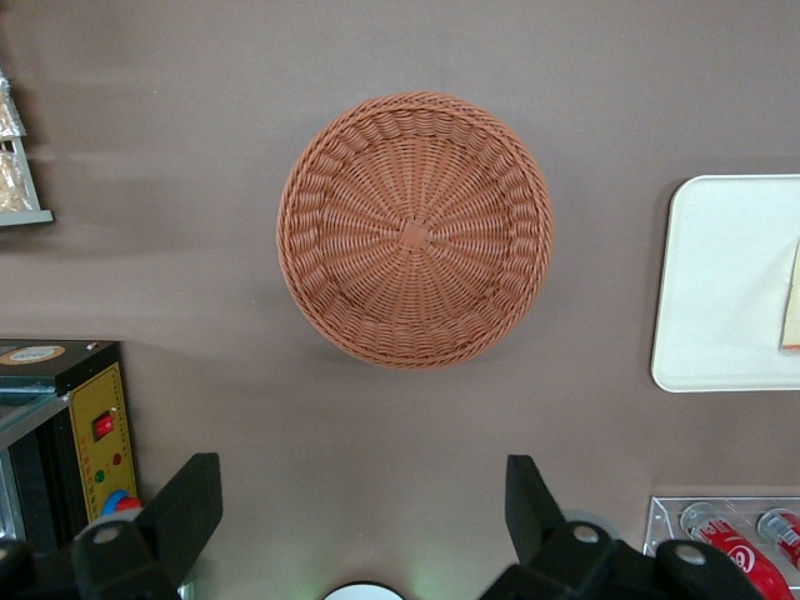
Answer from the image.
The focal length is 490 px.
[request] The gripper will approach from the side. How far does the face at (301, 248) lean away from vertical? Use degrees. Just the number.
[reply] 35
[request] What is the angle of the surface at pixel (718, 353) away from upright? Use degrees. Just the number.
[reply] 90
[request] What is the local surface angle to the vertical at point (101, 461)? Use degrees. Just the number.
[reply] 0
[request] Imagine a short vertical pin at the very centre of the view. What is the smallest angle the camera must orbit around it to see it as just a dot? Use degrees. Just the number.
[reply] 14
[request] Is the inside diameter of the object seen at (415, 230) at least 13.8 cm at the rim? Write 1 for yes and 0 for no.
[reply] 1
